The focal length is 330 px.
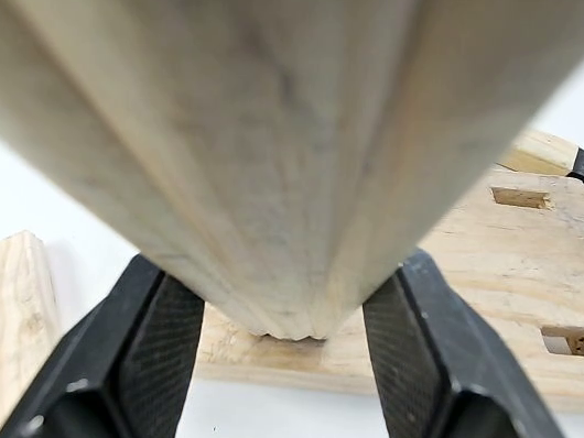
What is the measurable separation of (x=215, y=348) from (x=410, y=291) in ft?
0.24

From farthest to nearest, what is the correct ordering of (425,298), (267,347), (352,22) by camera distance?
1. (267,347)
2. (425,298)
3. (352,22)

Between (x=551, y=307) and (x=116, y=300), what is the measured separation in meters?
0.14

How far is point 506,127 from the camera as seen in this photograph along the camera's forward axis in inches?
1.54

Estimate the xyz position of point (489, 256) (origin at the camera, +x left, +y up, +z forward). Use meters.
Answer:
(-0.079, -0.015, 0.134)

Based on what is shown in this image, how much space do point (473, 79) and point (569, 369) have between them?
0.14 metres

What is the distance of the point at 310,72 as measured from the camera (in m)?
0.03

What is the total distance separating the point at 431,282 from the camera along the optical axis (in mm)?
64

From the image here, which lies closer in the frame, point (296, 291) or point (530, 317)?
point (296, 291)

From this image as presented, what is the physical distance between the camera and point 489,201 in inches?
6.12

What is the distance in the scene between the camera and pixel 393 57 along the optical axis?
0.107ft

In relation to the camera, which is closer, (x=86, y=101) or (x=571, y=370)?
(x=86, y=101)

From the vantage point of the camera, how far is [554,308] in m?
0.12

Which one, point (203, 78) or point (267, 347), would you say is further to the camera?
point (267, 347)

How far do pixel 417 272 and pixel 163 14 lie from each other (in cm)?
5.8

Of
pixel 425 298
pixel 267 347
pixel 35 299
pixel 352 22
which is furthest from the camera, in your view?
pixel 35 299

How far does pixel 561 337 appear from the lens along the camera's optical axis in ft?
0.40

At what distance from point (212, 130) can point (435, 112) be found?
2.5cm

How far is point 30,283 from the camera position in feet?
0.50

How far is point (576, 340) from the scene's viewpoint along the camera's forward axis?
0.397ft

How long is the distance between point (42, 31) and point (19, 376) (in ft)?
0.51

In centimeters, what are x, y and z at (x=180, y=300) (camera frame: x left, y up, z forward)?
(2.3, -1.7, 6.9)

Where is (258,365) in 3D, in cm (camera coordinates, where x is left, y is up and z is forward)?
(1.1, -4.7, 10.7)
